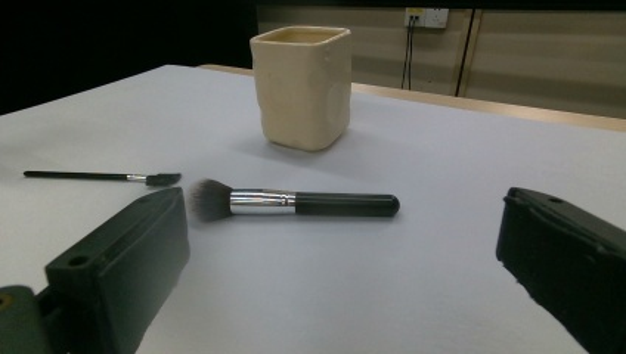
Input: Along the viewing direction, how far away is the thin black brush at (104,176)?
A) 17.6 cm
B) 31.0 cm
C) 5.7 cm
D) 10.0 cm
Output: B)
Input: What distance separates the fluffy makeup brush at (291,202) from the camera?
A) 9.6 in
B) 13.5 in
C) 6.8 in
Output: A)
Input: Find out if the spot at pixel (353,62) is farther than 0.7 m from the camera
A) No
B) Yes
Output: B)
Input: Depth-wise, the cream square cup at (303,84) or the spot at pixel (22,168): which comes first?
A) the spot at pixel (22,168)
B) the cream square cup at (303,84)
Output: B)
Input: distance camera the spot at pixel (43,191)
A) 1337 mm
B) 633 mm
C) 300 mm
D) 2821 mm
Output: C)
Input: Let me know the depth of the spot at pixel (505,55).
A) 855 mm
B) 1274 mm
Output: B)
